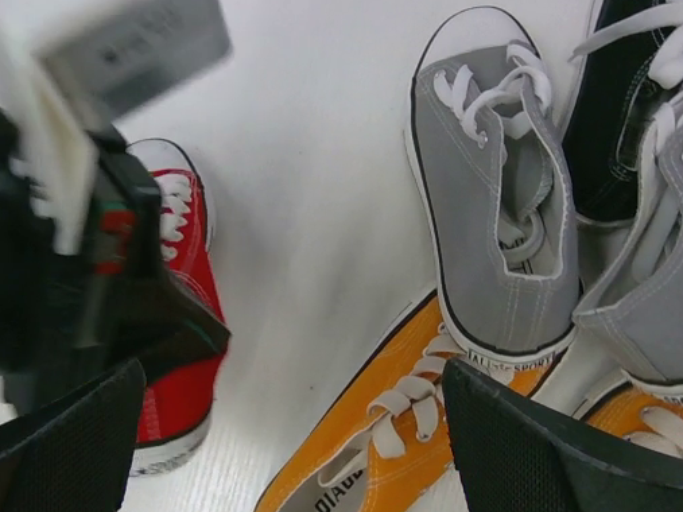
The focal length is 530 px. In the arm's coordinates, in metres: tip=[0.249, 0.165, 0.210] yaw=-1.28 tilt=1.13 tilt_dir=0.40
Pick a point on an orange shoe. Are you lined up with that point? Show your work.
Orange shoe: pixel (377, 449)
Where the gripper would land if lowered straight down: (358, 400)
Gap right in the picture: about 0.012 m
Gap up in the picture: about -0.026 m
Picture right, in the arm's axes = (cos(yaw), sin(yaw)) = (cos(-1.28), sin(-1.28)) = (0.287, -0.958)
Picture up, in the arm's axes = (-sin(yaw), cos(yaw)) = (0.958, 0.287)
Move = gap right * picture right + gap up * picture up = 0.012 * (0.287, -0.958) + (-0.026) * (0.958, 0.287) = (-0.021, -0.019) m
Target = tip + move = (0.249, 0.165) + (-0.021, -0.019) = (0.228, 0.146) m
Length of the move = sqrt((-0.021)^2 + (-0.019)^2) = 0.028 m
Lined up (within 0.02 m)? 0.028 >= 0.02, so no
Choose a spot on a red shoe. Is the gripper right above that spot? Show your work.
Red shoe: pixel (178, 403)
Where the gripper would land if lowered straight down: (358, 400)
Gap right in the picture: about -0.072 m
Gap up in the picture: about -0.003 m
Picture right, in the arm's axes = (cos(yaw), sin(yaw)) = (cos(-1.28), sin(-1.28)) = (0.287, -0.958)
Picture up, in the arm's axes = (-sin(yaw), cos(yaw)) = (0.958, 0.287)
Move = gap right * picture right + gap up * picture up = -0.072 * (0.287, -0.958) + (-0.003) * (0.958, 0.287) = (-0.024, 0.068) m
Target = tip + move = (0.249, 0.165) + (-0.024, 0.068) = (0.225, 0.233) m
Length of the move = sqrt((-0.024)^2 + 0.068^2) = 0.072 m
Lined up (within 0.02 m)? 0.072 >= 0.02, so no
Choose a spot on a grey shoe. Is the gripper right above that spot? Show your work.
Grey shoe: pixel (480, 134)
Where the gripper would land if lowered straight down: (358, 400)
Gap right in the picture: about 0.074 m
Gap up in the picture: about 0.131 m
Picture right, in the arm's axes = (cos(yaw), sin(yaw)) = (cos(-1.28), sin(-1.28)) = (0.287, -0.958)
Picture up, in the arm's axes = (-sin(yaw), cos(yaw)) = (0.958, 0.287)
Move = gap right * picture right + gap up * picture up = 0.074 * (0.287, -0.958) + 0.131 * (0.958, 0.287) = (0.147, -0.033) m
Target = tip + move = (0.249, 0.165) + (0.147, -0.033) = (0.396, 0.132) m
Length of the move = sqrt(0.147^2 + (-0.033)^2) = 0.151 m
Lined up (within 0.02 m)? 0.151 >= 0.02, so no
